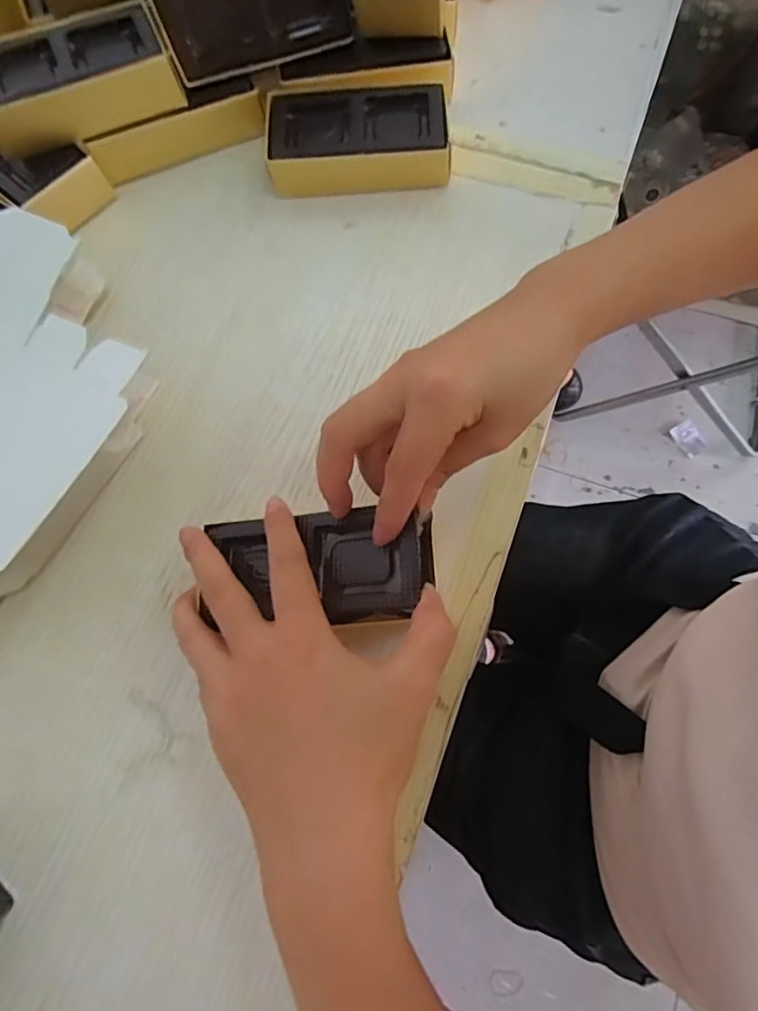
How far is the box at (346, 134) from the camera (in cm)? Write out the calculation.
Edges: (265, 147), (448, 136)
Physical span ≈ 11.9 cm
Span in pixels = √((448 − 265)² + (147 − 136)²) = 183 px
Focal length ≈ 560 px
Depth = focal length × physical span / span in pixels = 560 × 11.9 / 183 = 36.4 cm
